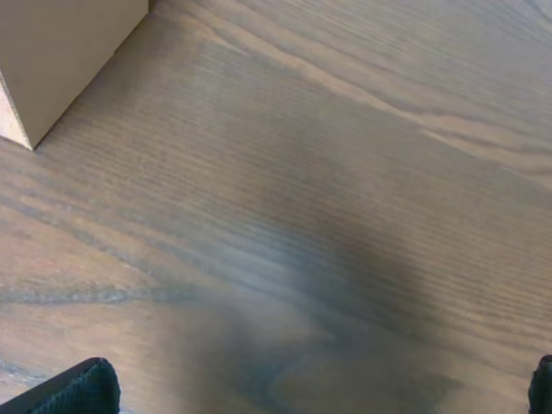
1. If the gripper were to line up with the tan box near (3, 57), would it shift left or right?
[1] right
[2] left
[2]
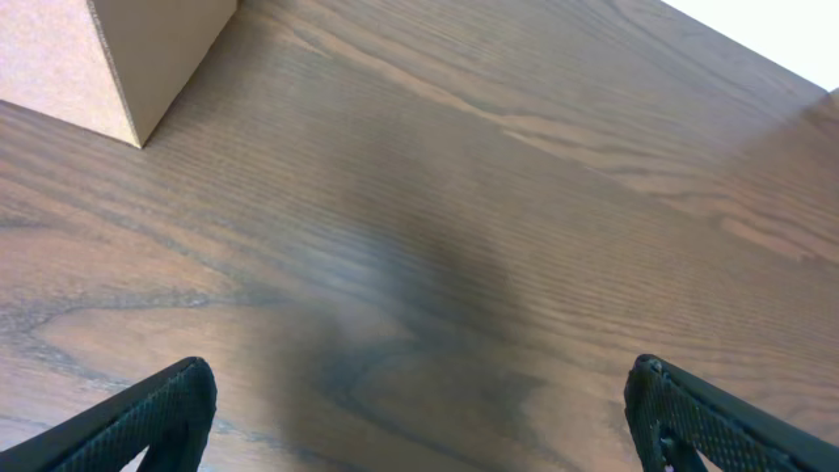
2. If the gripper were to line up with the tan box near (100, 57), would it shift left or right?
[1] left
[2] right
[1]
